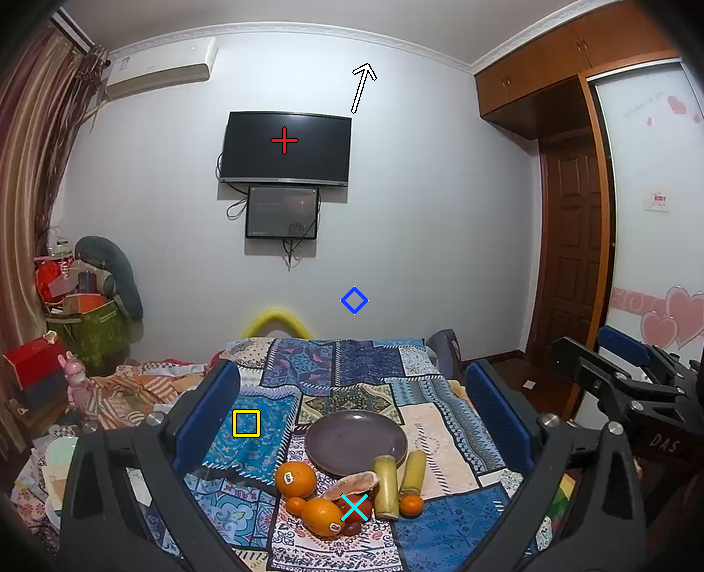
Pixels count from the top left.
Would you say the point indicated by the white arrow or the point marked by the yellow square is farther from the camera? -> point indicated by the white arrow
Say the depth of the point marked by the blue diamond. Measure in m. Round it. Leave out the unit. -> 1.7
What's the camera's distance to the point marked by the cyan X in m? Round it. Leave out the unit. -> 0.3
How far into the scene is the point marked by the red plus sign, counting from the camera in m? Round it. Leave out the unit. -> 1.3
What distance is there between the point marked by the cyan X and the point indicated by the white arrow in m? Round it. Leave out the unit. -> 2.1
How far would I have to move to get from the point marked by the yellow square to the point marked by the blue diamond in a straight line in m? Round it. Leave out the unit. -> 1.2
